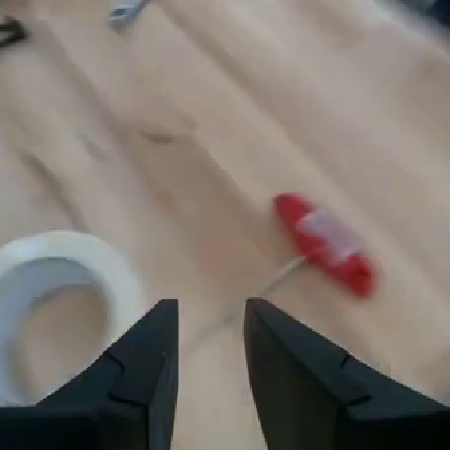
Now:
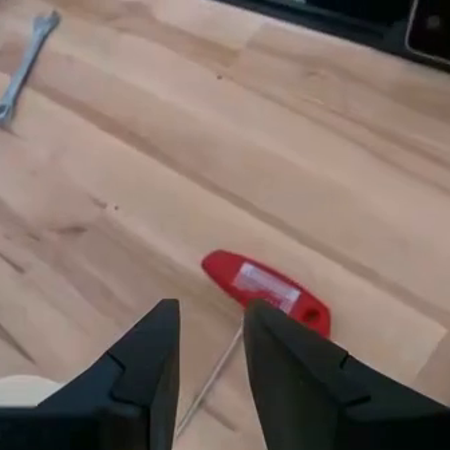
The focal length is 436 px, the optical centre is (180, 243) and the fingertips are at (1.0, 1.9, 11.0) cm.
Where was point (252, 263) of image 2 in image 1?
[318, 212]
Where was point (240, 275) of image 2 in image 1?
[304, 220]
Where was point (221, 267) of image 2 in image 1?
[288, 208]
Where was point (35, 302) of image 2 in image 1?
[102, 187]
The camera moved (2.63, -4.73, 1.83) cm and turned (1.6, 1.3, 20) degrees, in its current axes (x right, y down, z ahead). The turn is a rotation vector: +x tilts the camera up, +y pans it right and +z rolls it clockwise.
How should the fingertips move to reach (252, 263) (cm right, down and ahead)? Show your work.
Same point in image 1: (318, 212)
Lens distortion: small
With the camera's turn undone = (318, 212) rotated by (-1.6, -1.3, -20) degrees = (290, 181)
Shift in y = 181 - 263 = -82 px
Pixels from centre = 181 - 243 = -62 px
Depth = (focal length · move down - pixels from centre · move ahead) / shift = (436 · (-4.73) - (-62) · 1.83) / (-82) = (-2062.28 - (-113.46)) / (-82) = -1948.82 / (-82) = 23.8 cm
Right of the camera = (x - centre x) · depth / focal length = (252 - 180) · 23.8 / 436 = 3.9 cm
Down from the camera = (y - centre y) · depth / focal length = (263 - 243) · 23.8 / 436 = 1.1 cm
From the fingertips = (right, down, depth) - fingertips = (3.9, 1.1, 23.8) - (1.0, 1.9, 11.0) = (2.9, -0.8, 12.8) cm
Between the fingers? no
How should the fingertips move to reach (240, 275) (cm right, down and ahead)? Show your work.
Same point in image 1: (304, 220)
Lens distortion: small
With the camera's turn undone = (304, 220) rotated by (-1.6, -1.3, -20) degrees = (280, 193)
Shift in y = 193 - 275 = -82 px
Pixels from centre = 193 - 243 = -50 px
Depth = (focal length · move down - pixels from centre · move ahead) / shift = (436 · (-4.73) - (-50) · 1.83) / (-82) = (-2062.28 - (-91.5)) / (-82) = -1970.78 / (-82) = 24.0 cm
Right of the camera = (x - centre x) · depth / focal length = (240 - 180) · 24.0 / 436 = 3.3 cm
Down from the camera = (y - centre y) · depth / focal length = (275 - 243) · 24.0 / 436 = 1.8 cm
From the fingertips = (right, down, depth) - fingertips = (3.3, 1.8, 24.0) - (1.0, 1.9, 11.0) = (2.3, -0.1, 13.0) cm
Between the fingers? no
